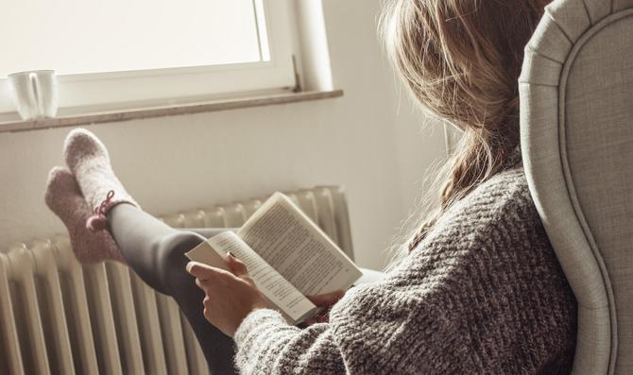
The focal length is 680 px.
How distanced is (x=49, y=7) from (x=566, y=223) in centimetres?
138

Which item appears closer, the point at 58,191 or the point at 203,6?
the point at 58,191

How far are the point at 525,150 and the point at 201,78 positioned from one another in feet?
4.39

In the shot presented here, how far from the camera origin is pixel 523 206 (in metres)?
0.60

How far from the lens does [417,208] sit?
2141 millimetres

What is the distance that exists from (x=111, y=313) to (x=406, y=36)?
976mm

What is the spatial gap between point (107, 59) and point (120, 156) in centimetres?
26

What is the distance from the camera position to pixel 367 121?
2.03m

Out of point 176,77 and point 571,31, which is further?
point 176,77

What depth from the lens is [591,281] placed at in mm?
570

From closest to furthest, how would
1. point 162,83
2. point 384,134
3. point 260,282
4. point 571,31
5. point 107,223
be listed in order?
point 571,31
point 260,282
point 107,223
point 162,83
point 384,134

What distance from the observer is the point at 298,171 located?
189cm

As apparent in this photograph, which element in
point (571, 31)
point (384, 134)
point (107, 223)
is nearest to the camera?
point (571, 31)

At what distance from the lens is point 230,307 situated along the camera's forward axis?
89 centimetres

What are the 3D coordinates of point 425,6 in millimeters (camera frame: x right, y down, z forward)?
(112, -187, 701)

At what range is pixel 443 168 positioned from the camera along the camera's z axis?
0.86 metres

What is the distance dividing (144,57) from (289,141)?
44cm

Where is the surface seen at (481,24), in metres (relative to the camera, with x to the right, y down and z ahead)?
(0.16, -0.16, 0.67)

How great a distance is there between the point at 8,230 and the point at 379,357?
43.0 inches

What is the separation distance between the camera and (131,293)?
4.81 ft

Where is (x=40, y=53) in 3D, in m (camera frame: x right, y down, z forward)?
(-0.64, -0.31, 1.57)

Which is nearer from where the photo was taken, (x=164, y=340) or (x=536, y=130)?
(x=536, y=130)

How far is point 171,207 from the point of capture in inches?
65.0
